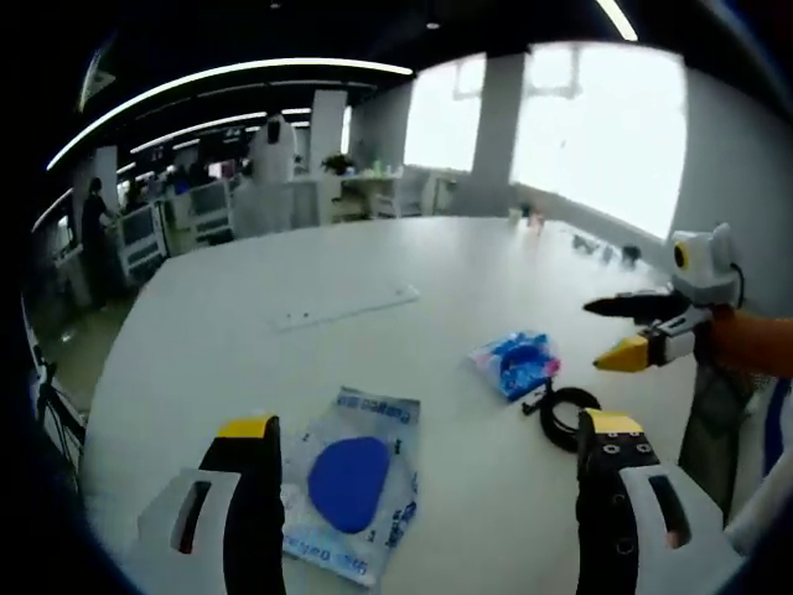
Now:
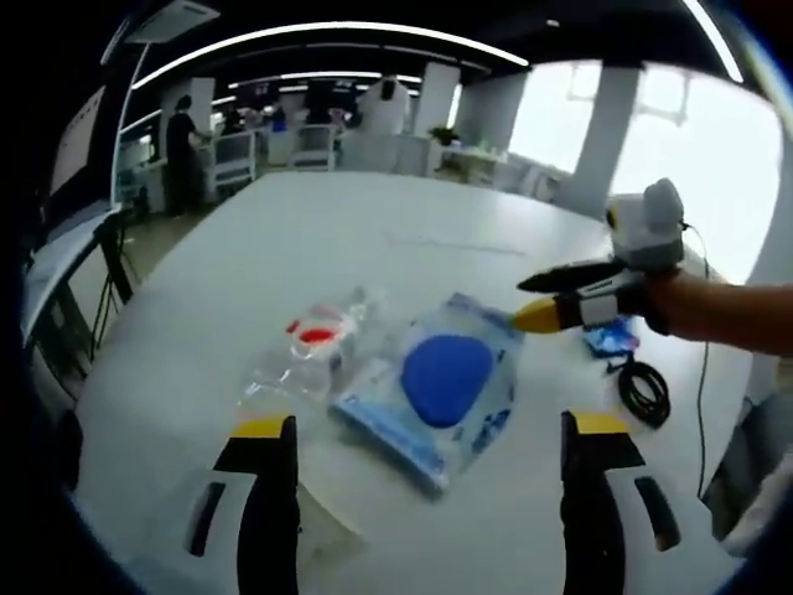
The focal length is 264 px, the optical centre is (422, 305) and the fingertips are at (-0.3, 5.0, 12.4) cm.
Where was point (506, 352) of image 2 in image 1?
[402, 442]
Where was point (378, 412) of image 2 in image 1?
[298, 534]
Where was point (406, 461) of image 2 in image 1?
[332, 571]
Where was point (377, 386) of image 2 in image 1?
[291, 511]
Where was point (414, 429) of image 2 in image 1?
[333, 540]
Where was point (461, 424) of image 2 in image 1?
[372, 527]
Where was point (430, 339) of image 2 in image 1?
[326, 449]
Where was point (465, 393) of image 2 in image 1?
[369, 495]
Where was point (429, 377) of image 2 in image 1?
[333, 489]
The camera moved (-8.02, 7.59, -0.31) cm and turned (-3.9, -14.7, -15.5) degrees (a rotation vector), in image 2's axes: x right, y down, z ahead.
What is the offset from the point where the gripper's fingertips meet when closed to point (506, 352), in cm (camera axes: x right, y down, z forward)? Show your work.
In image 1: (402, 442)
Lens distortion: too large to triangulate
Depth ≈ 27.3 cm
Right of the camera ≈ 9.1 cm
Down from the camera ≈ 5.1 cm
From the fingertips = (right, down, depth) - fingertips = (9.1, 5.1, 27.3) - (-0.3, 5.0, 12.4) = (9.4, 0.1, 14.9) cm
Is that point where the fingertips would close? no
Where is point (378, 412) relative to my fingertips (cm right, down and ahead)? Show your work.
In image 1: (298, 534)
Lens distortion: too large to triangulate
Depth ≈ 18.9 cm
Right of the camera ≈ -3.3 cm
Down from the camera ≈ 8.1 cm
From the fingertips = (right, down, depth) - fingertips = (-3.3, 8.1, 18.9) - (-0.3, 5.0, 12.4) = (-3.0, 3.1, 6.5) cm
Is that point where the fingertips would close? no
